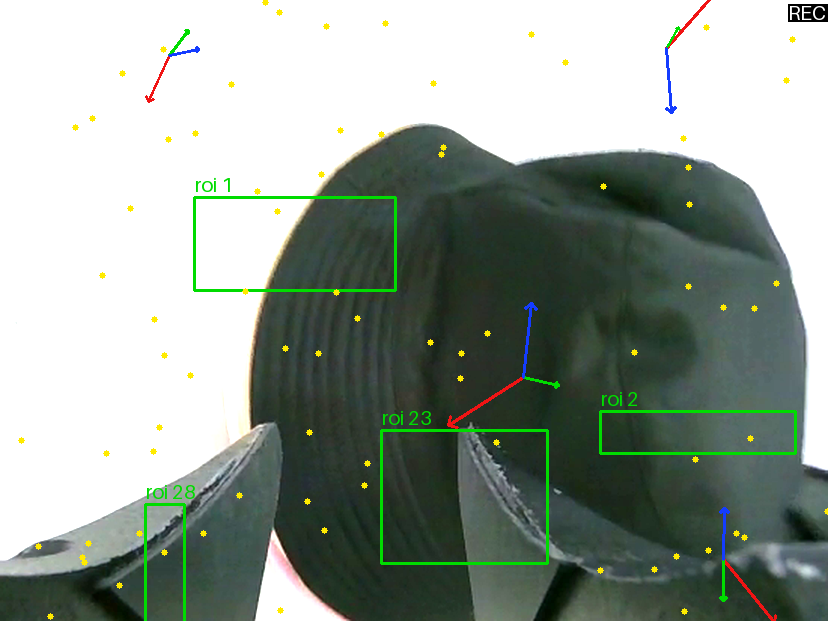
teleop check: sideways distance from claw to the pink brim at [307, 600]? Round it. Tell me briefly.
0.03 meters to the left, more or less.
